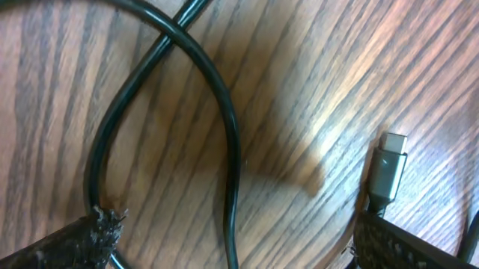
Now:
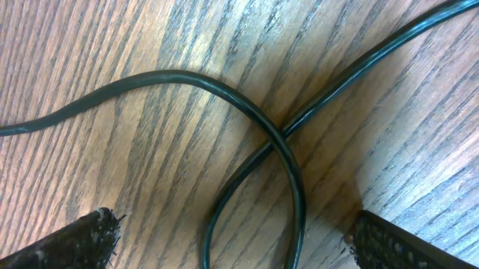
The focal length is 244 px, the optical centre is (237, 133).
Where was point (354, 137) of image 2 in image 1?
[276, 49]
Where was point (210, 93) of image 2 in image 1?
[113, 10]
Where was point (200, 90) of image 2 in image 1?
[98, 7]
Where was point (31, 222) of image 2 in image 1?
out of view
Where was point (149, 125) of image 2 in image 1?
[36, 61]
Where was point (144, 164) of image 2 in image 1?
[39, 114]
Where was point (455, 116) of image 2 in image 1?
[359, 20]
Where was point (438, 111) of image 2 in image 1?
[346, 15]
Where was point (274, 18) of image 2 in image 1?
out of view
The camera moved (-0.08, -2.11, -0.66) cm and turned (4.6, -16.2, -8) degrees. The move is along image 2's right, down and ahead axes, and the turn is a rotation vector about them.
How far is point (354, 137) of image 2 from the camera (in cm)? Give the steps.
In image 1: (276, 49)
Lens distortion: small
With the camera's turn undone = (276, 49) rotated by (-4.6, 16.2, 8) degrees = (361, 75)
Parallax in y = 75 − 137 = -62 px
Pixels from centre = 75 − 133 = -58 px
Depth = (focal length × move down − pixels from centre × move ahead) / parallax = (244 × (-2.11) − (-58) × (-0.66)) / (-62) = (-514.84 − 38.28) / (-62) = -553.12 / (-62) = 8.9 cm
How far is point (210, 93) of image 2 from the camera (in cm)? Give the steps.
In image 1: (113, 10)
Lens distortion: small
With the camera's turn undone = (113, 10) rotated by (-4.6, 16.2, 8) degrees = (208, 33)
Parallax in y = 33 − 93 = -60 px
Pixels from centre = 33 − 133 = -100 px
Depth = (focal length × move down − pixels from centre × move ahead) / parallax = (244 × (-2.11) − (-100) × (-0.66)) / (-60) = (-514.84 − 66) / (-60) = -580.84 / (-60) = 9.7 cm
